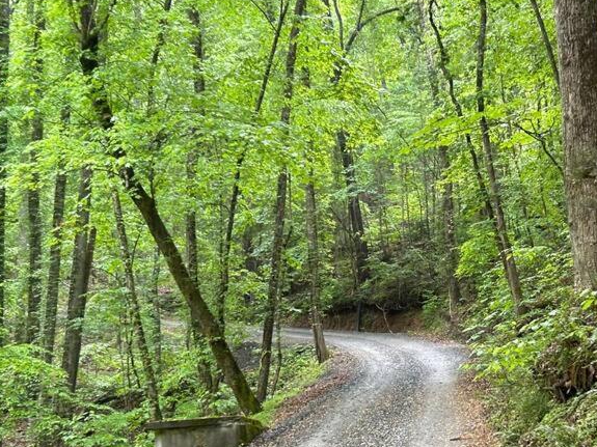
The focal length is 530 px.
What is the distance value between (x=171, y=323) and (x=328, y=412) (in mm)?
23010

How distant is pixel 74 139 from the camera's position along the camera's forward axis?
10552mm

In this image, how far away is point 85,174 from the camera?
679 inches

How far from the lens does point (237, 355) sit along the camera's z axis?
24.7 m

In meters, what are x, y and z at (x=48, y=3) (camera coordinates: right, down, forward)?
(-5.16, -4.57, 12.31)

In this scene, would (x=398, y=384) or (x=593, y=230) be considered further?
(x=398, y=384)

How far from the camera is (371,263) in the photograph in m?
27.5

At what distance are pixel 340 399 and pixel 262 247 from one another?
10265 millimetres

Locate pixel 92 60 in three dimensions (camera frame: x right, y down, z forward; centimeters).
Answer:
(-416, -333, 1191)

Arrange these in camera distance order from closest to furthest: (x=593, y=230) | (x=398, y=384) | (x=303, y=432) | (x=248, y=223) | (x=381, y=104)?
(x=593, y=230)
(x=303, y=432)
(x=398, y=384)
(x=248, y=223)
(x=381, y=104)

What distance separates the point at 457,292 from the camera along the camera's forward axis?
21.7 meters

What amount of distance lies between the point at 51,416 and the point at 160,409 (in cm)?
286

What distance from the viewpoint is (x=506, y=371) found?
348 inches

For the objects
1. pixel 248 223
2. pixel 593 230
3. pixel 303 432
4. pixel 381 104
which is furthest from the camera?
pixel 381 104

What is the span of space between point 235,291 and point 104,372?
11.9m

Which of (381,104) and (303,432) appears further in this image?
(381,104)

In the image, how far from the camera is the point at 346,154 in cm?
2514

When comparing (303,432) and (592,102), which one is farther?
(303,432)

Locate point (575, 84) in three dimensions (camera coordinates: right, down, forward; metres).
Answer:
(3.74, -1.88, 6.93)

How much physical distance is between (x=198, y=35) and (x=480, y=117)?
27.7ft

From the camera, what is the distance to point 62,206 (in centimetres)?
1663

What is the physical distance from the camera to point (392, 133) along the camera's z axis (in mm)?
21230

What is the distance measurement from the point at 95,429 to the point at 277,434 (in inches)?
293
